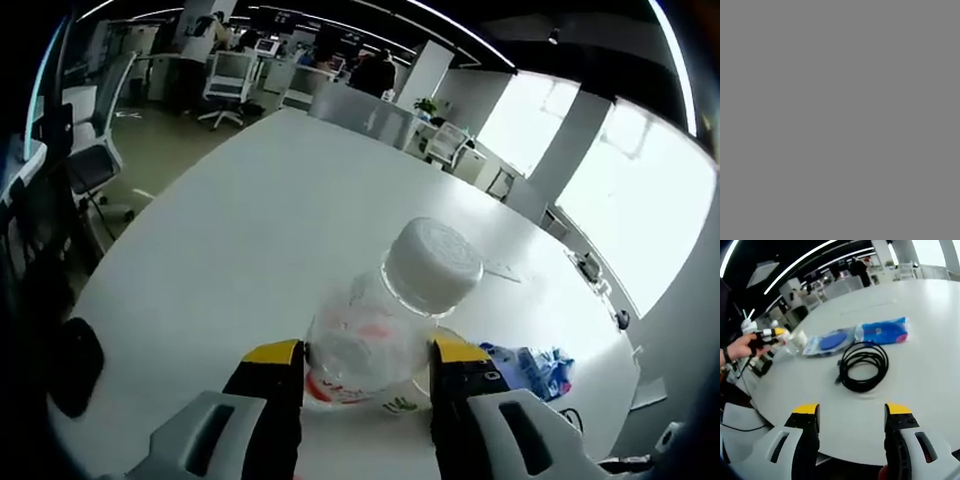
the thin white strip at pixel <868, 307> to the paper cup at pixel <799, 340> dist (inches):
13.6
nearer the camera, the paper cup at pixel <799, 340> or the thin white strip at pixel <868, 307>:
paper cup
nearer to lens (pixel <890, 366> / pixel <890, 398>):
pixel <890, 398>
